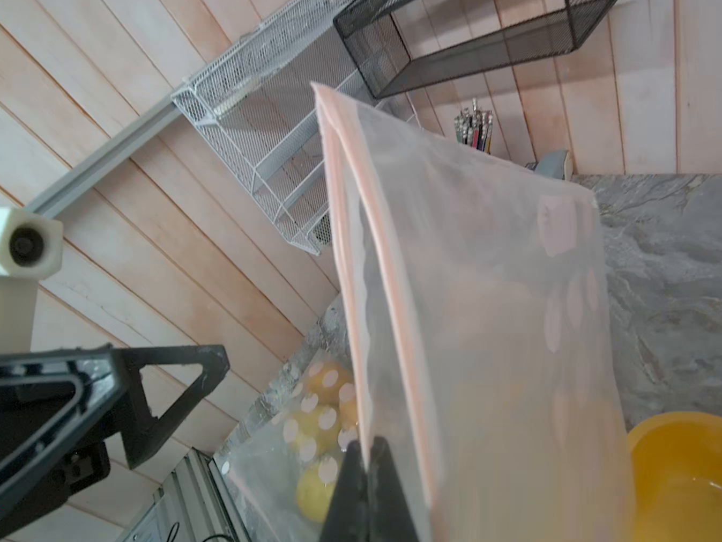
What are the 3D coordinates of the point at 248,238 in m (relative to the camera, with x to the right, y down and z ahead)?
(-0.214, -0.059, 0.692)

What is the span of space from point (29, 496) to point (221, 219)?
1.871 feet

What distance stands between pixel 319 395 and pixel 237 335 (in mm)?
279

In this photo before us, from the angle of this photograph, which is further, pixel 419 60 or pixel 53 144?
pixel 419 60

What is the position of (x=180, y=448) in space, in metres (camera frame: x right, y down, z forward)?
(-0.335, 0.306, 0.691)

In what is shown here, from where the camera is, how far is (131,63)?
53.1 cm

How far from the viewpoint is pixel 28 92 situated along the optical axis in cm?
47.9

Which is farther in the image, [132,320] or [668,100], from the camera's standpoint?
[132,320]

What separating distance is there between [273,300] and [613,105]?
658mm

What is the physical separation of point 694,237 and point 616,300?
121 millimetres

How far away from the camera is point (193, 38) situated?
1.861ft

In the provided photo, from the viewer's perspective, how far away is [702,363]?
35.0cm

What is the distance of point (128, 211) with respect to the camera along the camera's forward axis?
0.576 metres

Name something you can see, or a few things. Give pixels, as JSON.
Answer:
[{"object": "clear zipper bag", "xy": [488, 328]}]

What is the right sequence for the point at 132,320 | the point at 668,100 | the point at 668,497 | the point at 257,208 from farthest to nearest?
the point at 257,208
the point at 132,320
the point at 668,100
the point at 668,497

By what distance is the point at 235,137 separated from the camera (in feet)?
1.999

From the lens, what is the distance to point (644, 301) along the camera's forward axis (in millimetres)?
417

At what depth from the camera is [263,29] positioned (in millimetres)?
518
